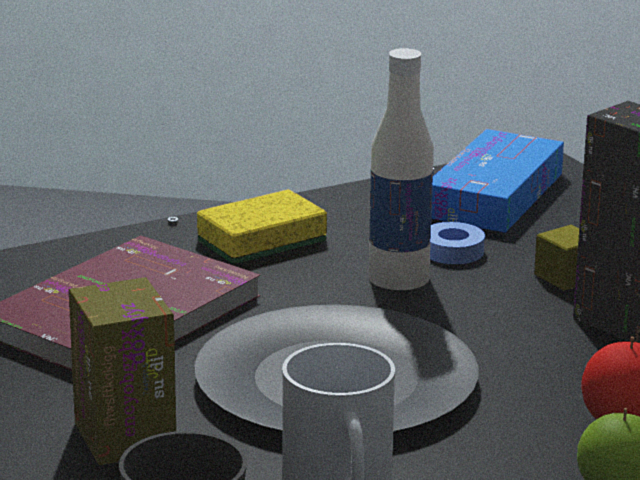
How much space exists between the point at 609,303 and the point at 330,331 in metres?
0.26

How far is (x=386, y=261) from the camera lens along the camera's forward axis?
1.88 m

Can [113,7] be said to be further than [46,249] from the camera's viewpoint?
Yes

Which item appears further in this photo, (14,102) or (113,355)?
(14,102)

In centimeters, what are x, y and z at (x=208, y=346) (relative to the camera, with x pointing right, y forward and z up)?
(-10.0, 174.0, -9.5)

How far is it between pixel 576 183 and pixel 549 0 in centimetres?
206.5

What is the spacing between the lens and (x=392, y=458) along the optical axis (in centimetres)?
154.6

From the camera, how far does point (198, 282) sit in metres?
1.84

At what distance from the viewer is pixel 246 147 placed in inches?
173.37

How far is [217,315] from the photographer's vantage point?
182.5 cm

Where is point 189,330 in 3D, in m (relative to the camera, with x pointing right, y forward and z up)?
(-0.121, 1.795, -0.084)

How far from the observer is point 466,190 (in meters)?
2.02

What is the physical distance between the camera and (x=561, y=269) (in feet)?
6.18

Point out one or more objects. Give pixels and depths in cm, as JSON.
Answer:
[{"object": "bottle", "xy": [401, 182], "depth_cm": 184.2}, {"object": "sponge", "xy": [261, 226], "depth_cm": 194.4}]

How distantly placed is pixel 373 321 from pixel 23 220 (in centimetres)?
265.6

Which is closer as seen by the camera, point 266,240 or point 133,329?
point 133,329

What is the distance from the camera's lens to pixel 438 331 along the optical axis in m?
1.77

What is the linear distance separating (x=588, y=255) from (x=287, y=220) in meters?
0.33
